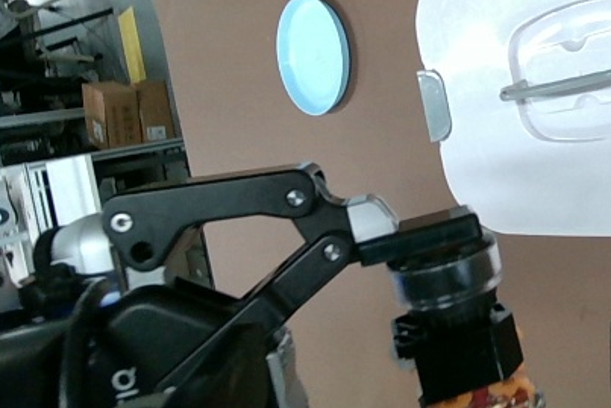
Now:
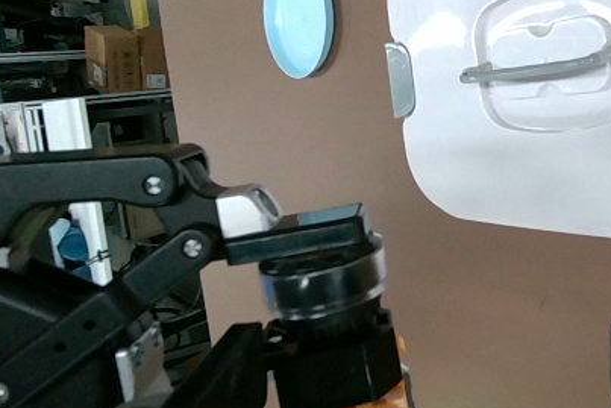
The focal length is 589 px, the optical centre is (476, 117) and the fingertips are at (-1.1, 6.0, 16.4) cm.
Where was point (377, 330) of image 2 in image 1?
[495, 318]
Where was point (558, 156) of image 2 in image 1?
[599, 163]
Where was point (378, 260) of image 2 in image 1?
[492, 254]
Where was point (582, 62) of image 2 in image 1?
out of view
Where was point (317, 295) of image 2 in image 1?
[445, 285]
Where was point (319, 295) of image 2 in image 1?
[446, 285]
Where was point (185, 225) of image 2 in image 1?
[322, 232]
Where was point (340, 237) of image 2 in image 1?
[460, 233]
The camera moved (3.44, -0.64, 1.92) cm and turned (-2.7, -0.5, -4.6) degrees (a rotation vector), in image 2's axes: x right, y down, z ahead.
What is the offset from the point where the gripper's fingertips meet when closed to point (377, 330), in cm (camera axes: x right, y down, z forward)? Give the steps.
In image 1: (495, 318)
Lens distortion: small
With the camera's turn undone = (495, 318) rotated by (2.7, 0.5, 4.6) degrees = (485, 289)
Parallax in x = 485 − 377 = 108 px
Pixels from centre = 485 − 476 = 9 px
Depth = (focal length × move right − pixels from centre × move ahead) / parallax = (589 × 3.44 − 9 × 1.92) / 108 = (2026.16 − 17.28) / 108 = 2008.88 / 108 = 18.6 cm
Right of the camera = (x − centre x) × depth / focal length = (377 − 476) × 18.6 / 589 = -3.1 cm
Down from the camera = (y − centre y) × depth / focal length = (330 − 117) × 18.6 / 589 = 6.7 cm
Offset = (right, down, depth) − fingertips = (-3.1, 6.7, 18.6) − (-1.1, 6.0, 16.4) = (-2.0, 0.7, 2.2) cm
Between the fingers? no
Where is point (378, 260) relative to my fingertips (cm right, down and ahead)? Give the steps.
In image 1: (492, 254)
Lens distortion: small
With the camera's turn undone = (492, 254) rotated by (2.7, 0.5, 4.6) degrees = (487, 226)
Parallax in x = 487 − 378 = 109 px
Pixels from centre = 487 − 476 = 11 px
Depth = (focal length × move right − pixels from centre × move ahead) / parallax = (589 × 3.44 − 11 × 1.92) / 109 = (2026.16 − 21.12) / 109 = 2005.04 / 109 = 18.4 cm
Right of the camera = (x − centre x) × depth / focal length = (378 − 476) × 18.4 / 589 = -3.1 cm
Down from the camera = (y − centre y) × depth / focal length = (260 − 117) × 18.4 / 589 = 4.5 cm
Offset = (right, down, depth) − fingertips = (-3.1, 4.5, 18.4) − (-1.1, 6.0, 16.4) = (-2.0, -1.5, 2.0) cm
Between the fingers? no
